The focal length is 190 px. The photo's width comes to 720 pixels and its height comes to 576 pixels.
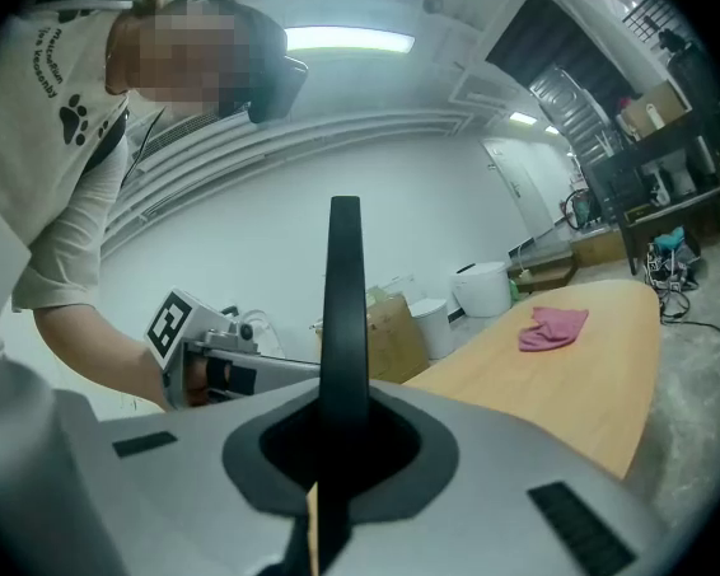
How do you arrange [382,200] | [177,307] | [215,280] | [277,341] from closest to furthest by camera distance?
[177,307] → [277,341] → [215,280] → [382,200]

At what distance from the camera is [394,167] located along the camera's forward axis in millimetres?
2187

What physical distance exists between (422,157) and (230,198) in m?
2.52

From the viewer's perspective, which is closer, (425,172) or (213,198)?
(213,198)

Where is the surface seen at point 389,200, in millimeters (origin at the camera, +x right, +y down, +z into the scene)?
(353, -1009, 2099)

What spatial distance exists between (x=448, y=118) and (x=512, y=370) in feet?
10.85

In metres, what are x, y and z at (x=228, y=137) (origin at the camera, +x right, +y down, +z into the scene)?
(-1.217, -1.430, 1.293)

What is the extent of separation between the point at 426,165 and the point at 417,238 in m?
1.14

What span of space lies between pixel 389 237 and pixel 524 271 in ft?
5.14

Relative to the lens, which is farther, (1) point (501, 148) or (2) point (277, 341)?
(1) point (501, 148)

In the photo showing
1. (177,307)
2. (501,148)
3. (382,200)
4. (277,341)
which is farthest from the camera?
(501,148)

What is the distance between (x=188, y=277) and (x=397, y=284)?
2.15m

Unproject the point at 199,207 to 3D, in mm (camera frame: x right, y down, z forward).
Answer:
(-1810, -918, 1666)

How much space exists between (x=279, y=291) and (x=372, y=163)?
6.143 ft

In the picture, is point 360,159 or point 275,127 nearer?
point 275,127

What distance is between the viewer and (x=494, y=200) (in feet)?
8.19

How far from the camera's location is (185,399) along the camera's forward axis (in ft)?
0.36

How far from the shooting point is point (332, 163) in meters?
2.03

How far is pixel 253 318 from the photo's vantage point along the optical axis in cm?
150.1

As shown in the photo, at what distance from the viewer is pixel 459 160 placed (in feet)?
8.09

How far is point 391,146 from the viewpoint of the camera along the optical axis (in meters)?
2.23

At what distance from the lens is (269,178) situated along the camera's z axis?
1.86 metres

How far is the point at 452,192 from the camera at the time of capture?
231.9cm
